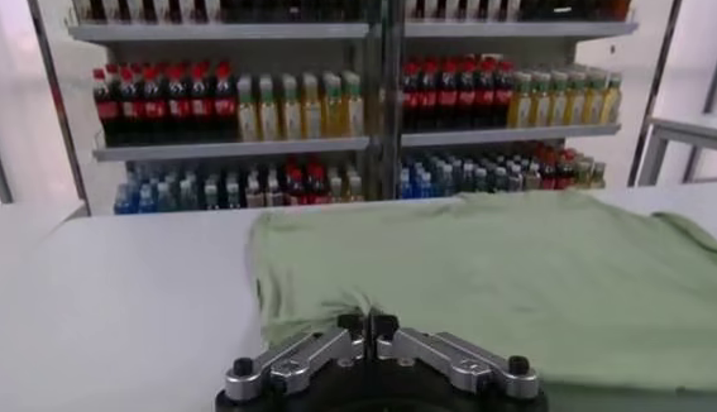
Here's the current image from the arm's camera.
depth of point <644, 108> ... 1.662 m
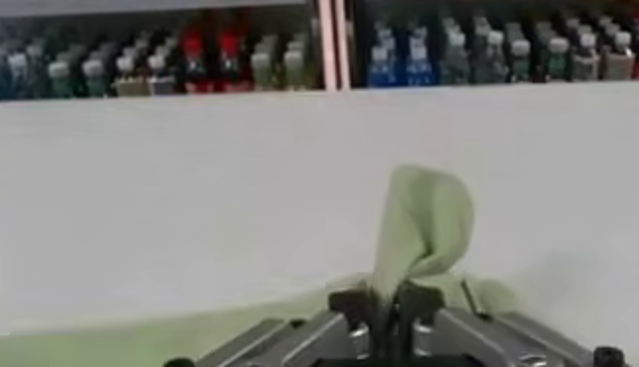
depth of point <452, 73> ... 1.405 m
